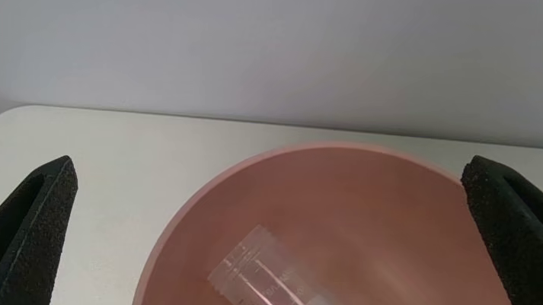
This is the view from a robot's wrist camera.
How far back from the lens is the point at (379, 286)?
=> Approx. 22.2 cm.
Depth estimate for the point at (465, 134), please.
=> Approx. 30.4 cm.
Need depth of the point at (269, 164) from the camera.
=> Approx. 18.5 cm.
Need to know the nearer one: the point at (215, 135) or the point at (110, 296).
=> The point at (110, 296).
